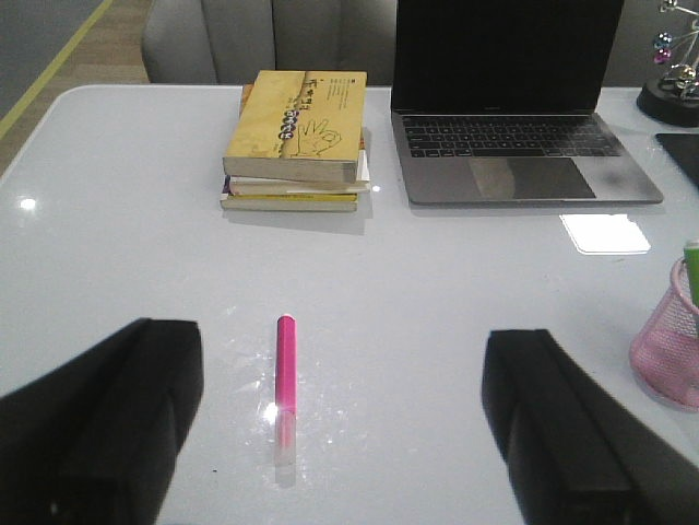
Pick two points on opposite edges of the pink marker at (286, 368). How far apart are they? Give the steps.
True size ≈ 12.4 cm
Edge pixels: (286, 315), (286, 464)
Size in pixels = 464 - 315 = 149 px
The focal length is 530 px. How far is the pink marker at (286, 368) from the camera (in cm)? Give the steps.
Distance = focal length × true size / size in pixels = 530 × 12.4 / 149 = 44.1 cm
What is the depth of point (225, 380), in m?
0.445
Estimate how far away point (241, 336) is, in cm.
47.8
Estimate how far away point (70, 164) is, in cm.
65.3
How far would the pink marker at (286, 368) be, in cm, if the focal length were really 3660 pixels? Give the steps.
Distance = focal length × true size / size in pixels = 3660 × 12.4 / 149 = 304.6 cm
